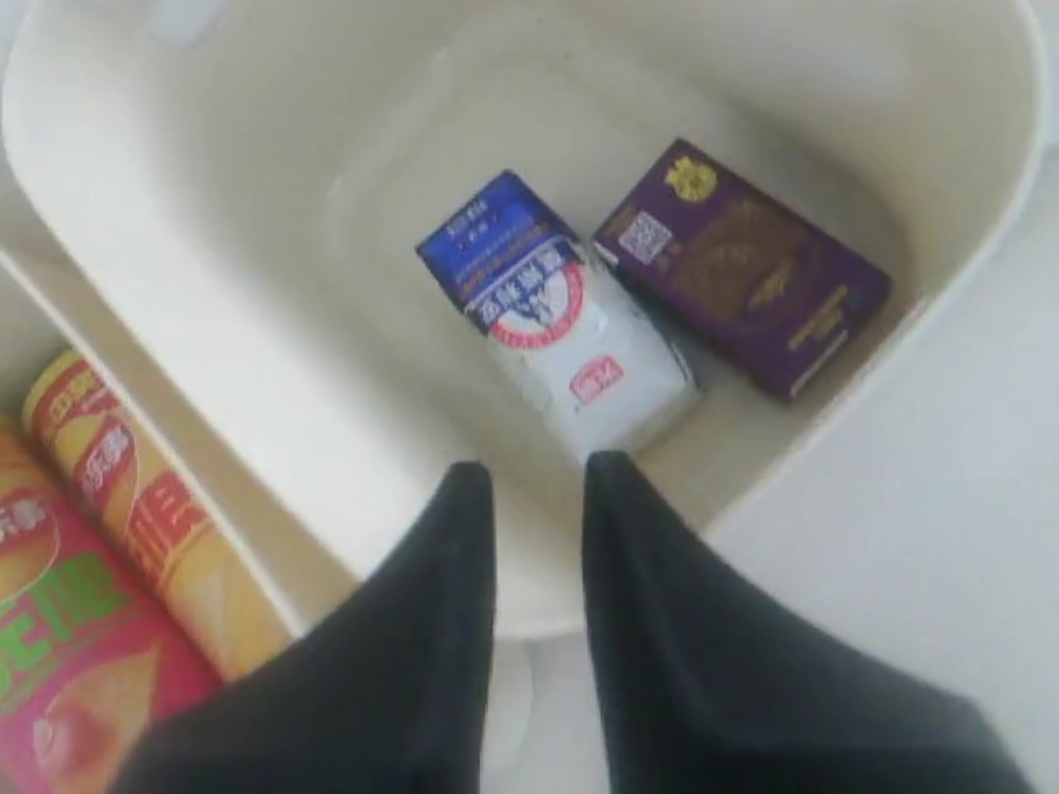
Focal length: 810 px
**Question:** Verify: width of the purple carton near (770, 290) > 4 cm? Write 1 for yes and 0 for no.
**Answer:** 1

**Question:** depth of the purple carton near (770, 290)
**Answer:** Around 10.6 in.

